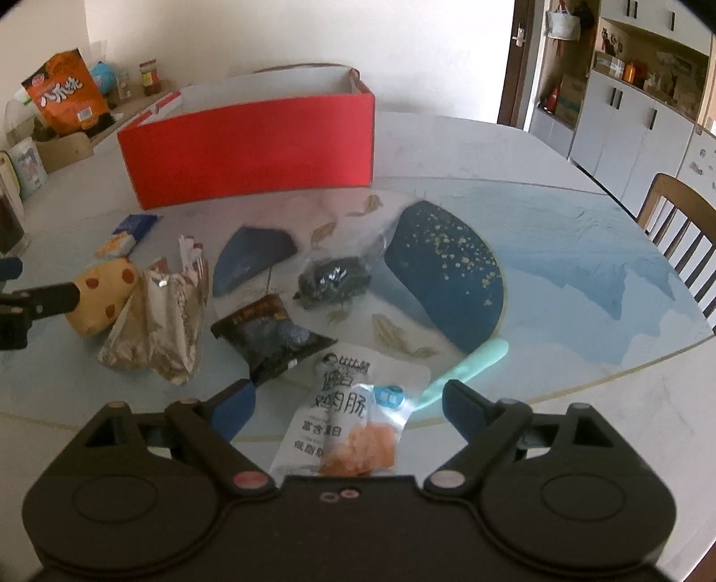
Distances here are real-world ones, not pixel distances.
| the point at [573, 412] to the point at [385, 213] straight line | 27.4 centimetres |
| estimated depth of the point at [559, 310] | 23.8 centimetres |
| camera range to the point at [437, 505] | 5.0 centimetres |
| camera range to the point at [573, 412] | 7.6 centimetres |
